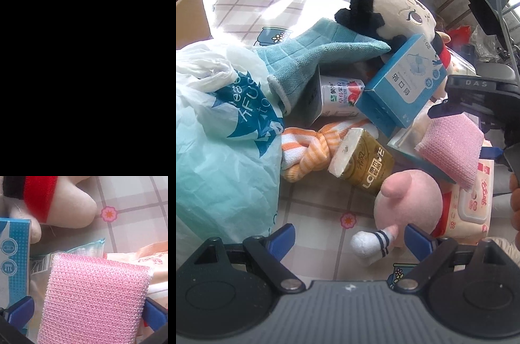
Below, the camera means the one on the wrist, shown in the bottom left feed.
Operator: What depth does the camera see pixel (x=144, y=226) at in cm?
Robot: Around 21.6 centimetres.
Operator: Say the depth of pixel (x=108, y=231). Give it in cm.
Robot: Pixel (x=108, y=231) sits about 22.2 centimetres away.
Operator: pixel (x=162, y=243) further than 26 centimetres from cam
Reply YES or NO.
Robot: NO
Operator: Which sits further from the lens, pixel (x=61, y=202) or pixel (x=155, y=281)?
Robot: That would be pixel (x=61, y=202).
